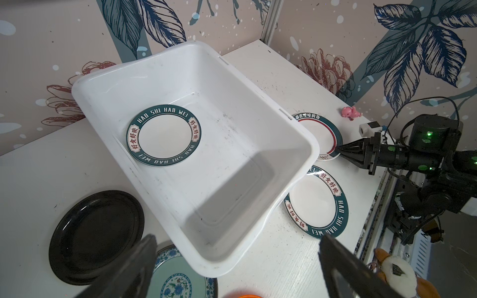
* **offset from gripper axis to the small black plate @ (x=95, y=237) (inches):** left 11, then down 8
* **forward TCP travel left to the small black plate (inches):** 6
